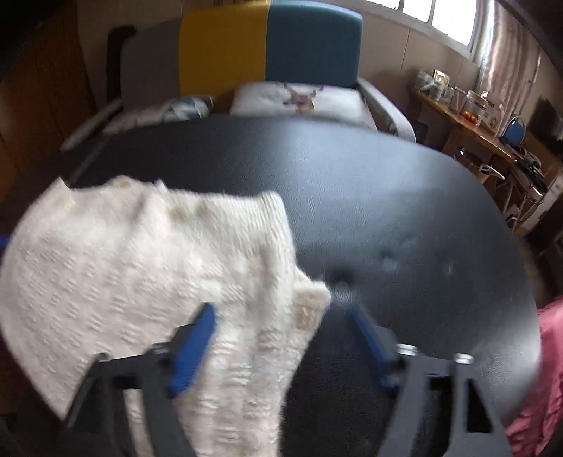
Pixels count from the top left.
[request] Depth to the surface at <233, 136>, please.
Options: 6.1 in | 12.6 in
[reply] 12.6 in
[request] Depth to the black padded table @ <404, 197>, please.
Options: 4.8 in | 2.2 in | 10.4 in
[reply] 10.4 in
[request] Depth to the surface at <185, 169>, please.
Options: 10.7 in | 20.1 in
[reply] 10.7 in
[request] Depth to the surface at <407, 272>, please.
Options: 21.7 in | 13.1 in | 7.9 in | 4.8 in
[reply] 7.9 in
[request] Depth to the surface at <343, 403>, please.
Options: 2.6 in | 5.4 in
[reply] 5.4 in
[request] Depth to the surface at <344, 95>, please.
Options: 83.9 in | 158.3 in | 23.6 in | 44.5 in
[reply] 23.6 in
